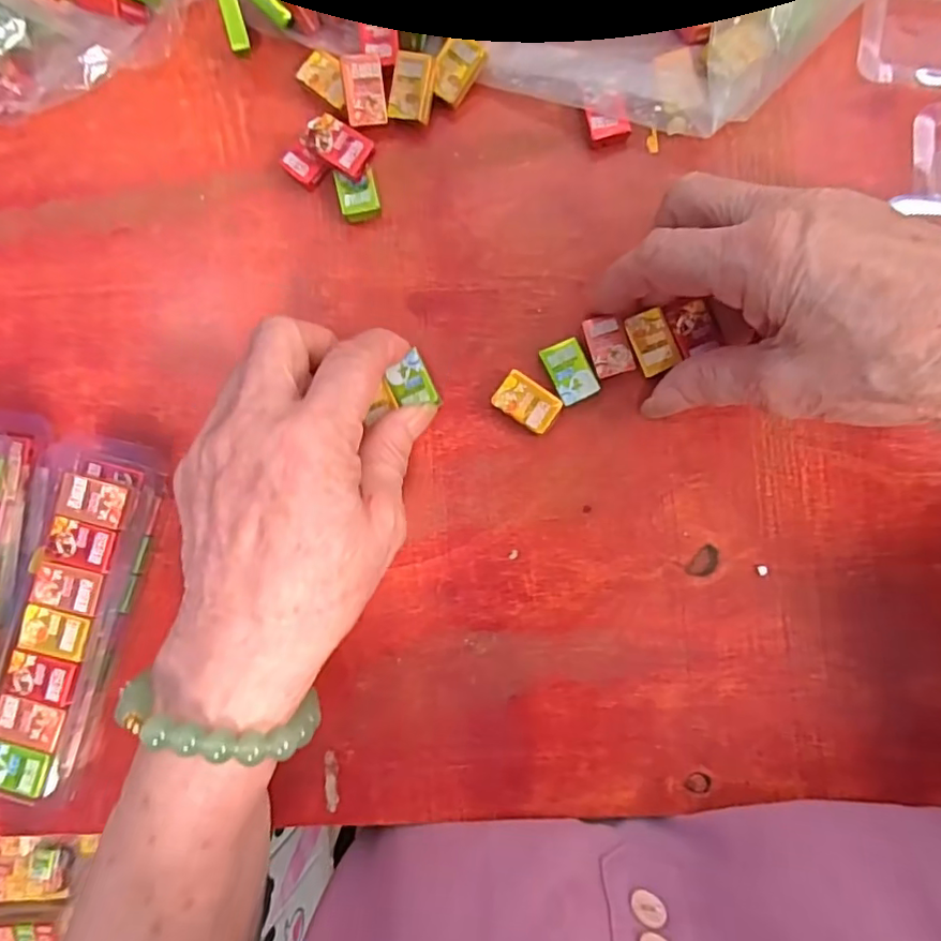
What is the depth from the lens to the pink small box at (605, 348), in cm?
24.7
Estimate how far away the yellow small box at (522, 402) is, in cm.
25.2
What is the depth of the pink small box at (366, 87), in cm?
25.6
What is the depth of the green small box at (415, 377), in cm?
25.3
